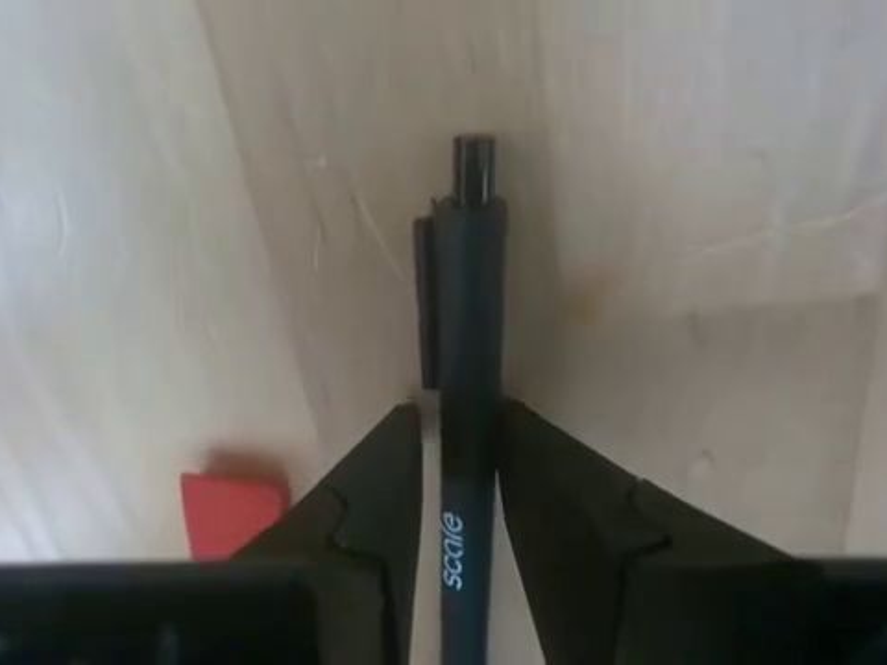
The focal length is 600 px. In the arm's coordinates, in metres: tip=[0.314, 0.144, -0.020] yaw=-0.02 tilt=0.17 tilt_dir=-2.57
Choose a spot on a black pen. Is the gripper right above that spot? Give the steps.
Black pen: pixel (461, 350)
Where the gripper would land: (463, 432)
Error right in the image ~ 0.000 m
Error up in the image ~ 0.024 m
Image right, in the arm's axes = (cos(yaw), sin(yaw)) = (cos(-0.02), sin(-0.02)) = (1.000, -0.020)
Image up, in the arm's axes = (-sin(yaw), cos(yaw)) = (0.020, 1.000)
Move = error right * image right + error up * image up = 0.000 * (1.000, -0.020) + 0.024 * (0.020, 1.000) = (0.000, 0.024) m
Target = tip + move = (0.314, 0.144) + (0.000, 0.024) = (0.314, 0.168) m
Distance to move = sqrt(0.000**2 + 0.024**2) = 0.024 m
Lined up (within 0.02 m)? 0.024 >= 0.02, so no
